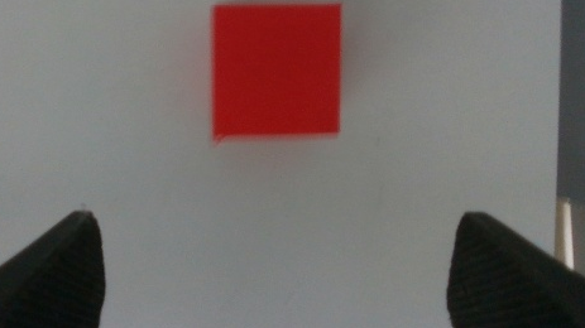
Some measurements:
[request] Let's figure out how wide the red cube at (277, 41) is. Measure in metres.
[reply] ~0.047 metres.
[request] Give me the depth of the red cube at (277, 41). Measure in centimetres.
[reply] ~21.4 centimetres.
